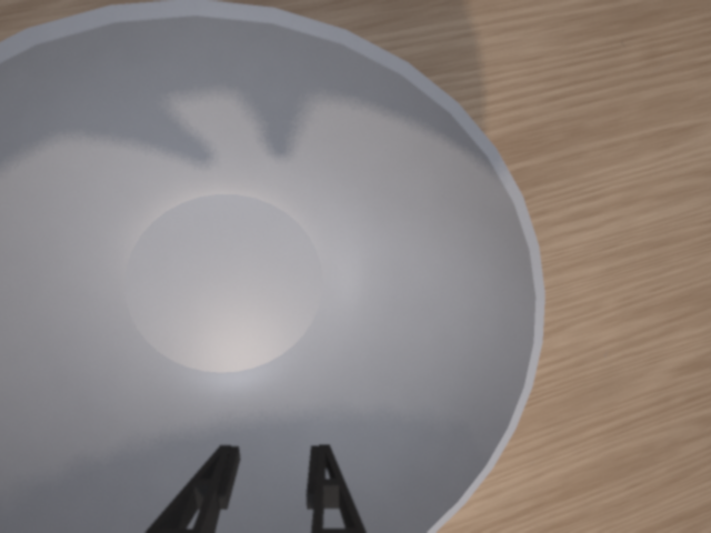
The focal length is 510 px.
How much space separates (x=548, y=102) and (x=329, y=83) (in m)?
0.108

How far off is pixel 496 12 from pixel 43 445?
21.7cm

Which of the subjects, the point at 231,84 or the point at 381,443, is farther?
the point at 381,443

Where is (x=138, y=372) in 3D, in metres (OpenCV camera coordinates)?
(-0.082, 0.040, 0.194)

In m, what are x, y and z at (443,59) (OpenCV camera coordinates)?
(0.033, -0.076, 0.189)

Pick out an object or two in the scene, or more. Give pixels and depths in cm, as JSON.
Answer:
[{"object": "bowl", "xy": [193, 279], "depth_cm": 19.0}]

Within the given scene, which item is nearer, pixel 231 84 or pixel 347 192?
pixel 231 84

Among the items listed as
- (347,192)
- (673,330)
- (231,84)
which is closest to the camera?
(231,84)

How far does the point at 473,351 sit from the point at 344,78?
3.97 inches

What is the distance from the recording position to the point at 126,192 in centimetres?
17.0

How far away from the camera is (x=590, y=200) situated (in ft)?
0.744

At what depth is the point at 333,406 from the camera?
208 mm

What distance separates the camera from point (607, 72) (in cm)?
20.8

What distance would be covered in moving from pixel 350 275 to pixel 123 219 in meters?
0.084

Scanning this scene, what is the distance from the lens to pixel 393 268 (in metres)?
0.194

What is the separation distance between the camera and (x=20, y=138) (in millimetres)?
130

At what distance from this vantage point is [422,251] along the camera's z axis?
18.3 centimetres

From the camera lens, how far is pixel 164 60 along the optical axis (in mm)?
127
